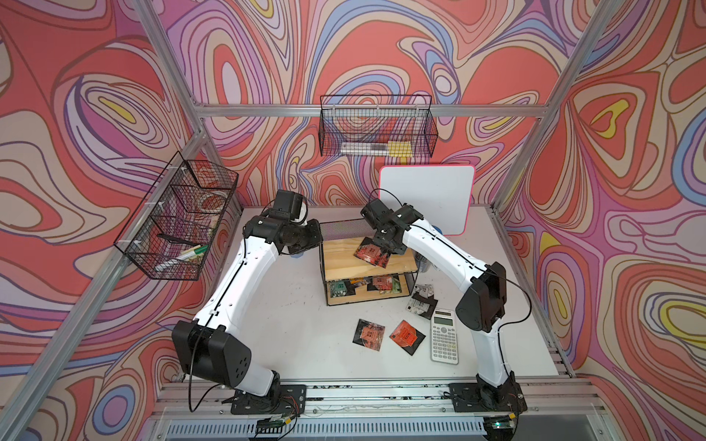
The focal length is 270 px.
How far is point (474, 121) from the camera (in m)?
0.97
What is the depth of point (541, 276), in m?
0.98
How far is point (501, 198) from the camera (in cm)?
121.3
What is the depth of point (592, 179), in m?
0.76
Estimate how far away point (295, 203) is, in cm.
62.1
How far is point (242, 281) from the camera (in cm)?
46.6
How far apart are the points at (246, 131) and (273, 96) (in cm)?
17.5
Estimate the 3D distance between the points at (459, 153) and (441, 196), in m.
0.21
